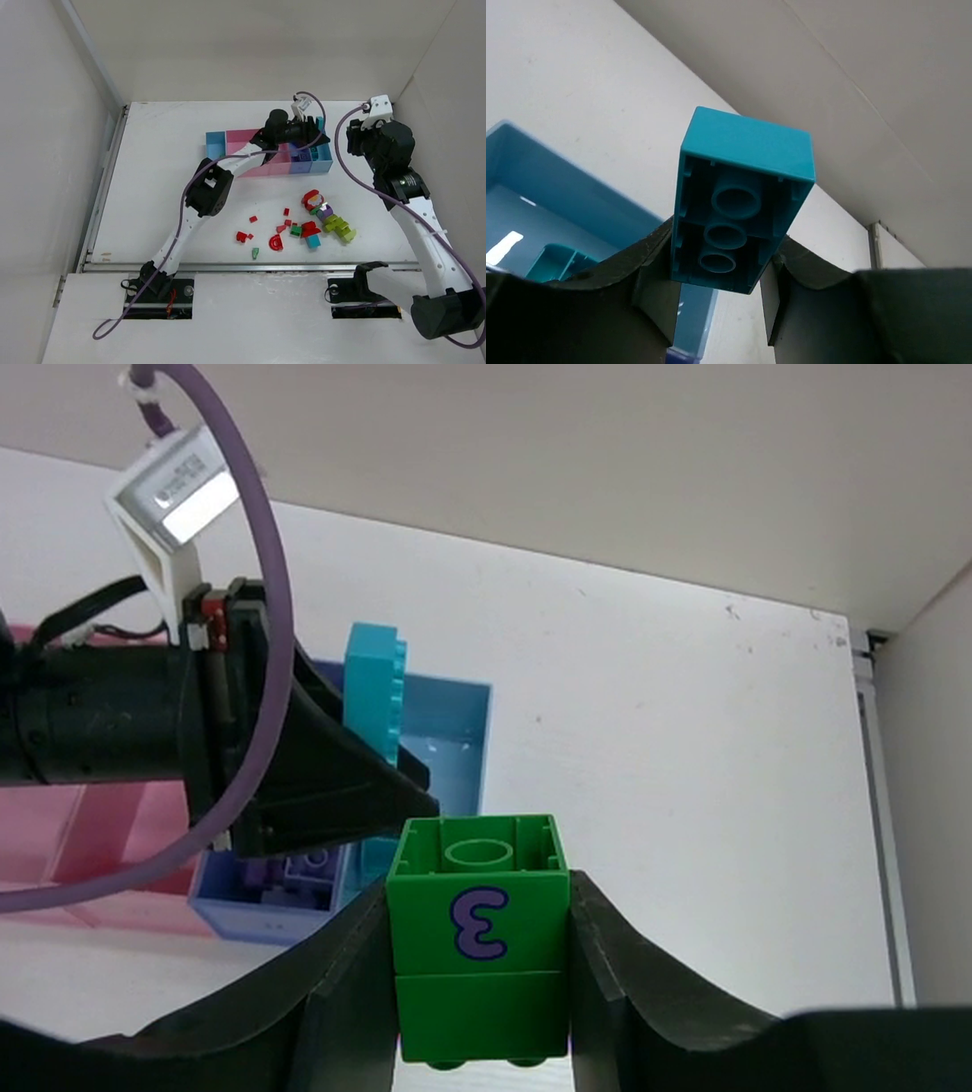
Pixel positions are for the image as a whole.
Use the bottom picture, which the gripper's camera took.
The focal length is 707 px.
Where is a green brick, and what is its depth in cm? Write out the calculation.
Location: (482, 961)
Endpoints: (386, 897), (568, 893)
Span in the image = sqrt((568 - 386)^2 + (897 - 893)^2) = 182 px
Actual span ≈ 3.2 cm
Depth = focal length * actual span / span in the image = 707 * 3.2 / 182 = 12.4 cm
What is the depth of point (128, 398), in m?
0.521
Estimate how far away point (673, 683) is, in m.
0.570
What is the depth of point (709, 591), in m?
0.622
